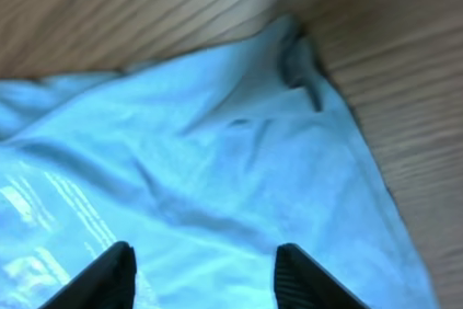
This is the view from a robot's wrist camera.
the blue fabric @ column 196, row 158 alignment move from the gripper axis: 0.7 cm left / 6.0 cm down.
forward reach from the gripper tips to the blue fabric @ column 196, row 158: 16.5 cm.
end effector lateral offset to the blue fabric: 0.7 cm left.
